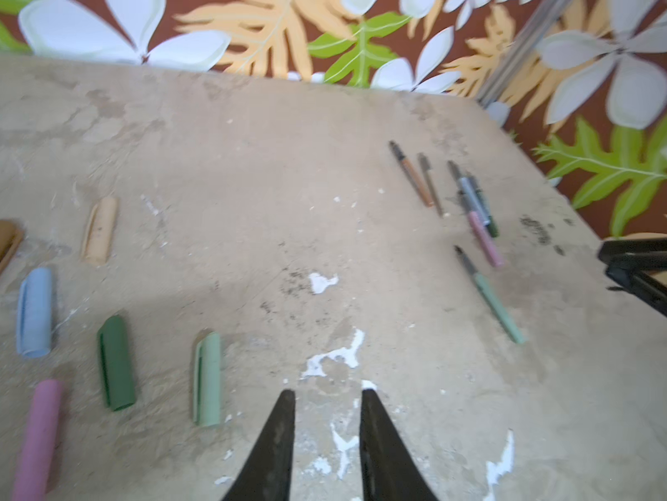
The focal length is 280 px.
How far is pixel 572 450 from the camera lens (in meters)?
0.276

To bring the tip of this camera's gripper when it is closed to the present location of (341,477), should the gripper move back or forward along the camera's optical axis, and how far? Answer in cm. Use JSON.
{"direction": "forward", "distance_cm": 10.7}

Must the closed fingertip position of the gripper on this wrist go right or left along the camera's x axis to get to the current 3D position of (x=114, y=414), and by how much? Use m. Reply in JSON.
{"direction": "left", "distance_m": 0.138}

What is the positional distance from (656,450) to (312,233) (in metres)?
0.430

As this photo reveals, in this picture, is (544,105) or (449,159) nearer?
(449,159)

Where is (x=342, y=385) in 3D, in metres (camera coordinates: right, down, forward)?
(0.007, 0.104, 0.234)

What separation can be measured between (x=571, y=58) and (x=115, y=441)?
863 millimetres

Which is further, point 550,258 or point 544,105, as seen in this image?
point 544,105

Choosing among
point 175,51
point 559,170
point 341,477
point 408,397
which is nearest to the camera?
point 341,477

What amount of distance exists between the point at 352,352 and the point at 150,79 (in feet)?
1.260

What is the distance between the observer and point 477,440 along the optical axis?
0.249 m

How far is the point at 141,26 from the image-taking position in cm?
35.1

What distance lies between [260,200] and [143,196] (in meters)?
0.109

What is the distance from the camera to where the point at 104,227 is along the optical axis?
0.224m

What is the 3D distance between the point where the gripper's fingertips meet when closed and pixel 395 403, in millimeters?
172

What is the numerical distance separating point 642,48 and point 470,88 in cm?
27.8

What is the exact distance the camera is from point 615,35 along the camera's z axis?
508 mm

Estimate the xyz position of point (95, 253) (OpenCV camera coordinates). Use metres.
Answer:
(-0.183, 0.002, 0.211)

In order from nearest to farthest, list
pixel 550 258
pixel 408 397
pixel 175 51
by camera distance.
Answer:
1. pixel 408 397
2. pixel 175 51
3. pixel 550 258

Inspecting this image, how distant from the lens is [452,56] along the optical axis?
1.913ft

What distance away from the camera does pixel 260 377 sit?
0.709 ft

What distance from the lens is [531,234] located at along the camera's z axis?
0.444 metres

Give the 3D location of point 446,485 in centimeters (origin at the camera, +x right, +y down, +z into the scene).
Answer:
(8.8, 17.1, 22.2)

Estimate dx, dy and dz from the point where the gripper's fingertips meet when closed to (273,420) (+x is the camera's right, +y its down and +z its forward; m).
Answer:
(-0.014, -0.006, -0.017)

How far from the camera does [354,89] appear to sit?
0.498 metres

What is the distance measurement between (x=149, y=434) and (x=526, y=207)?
1.862 feet
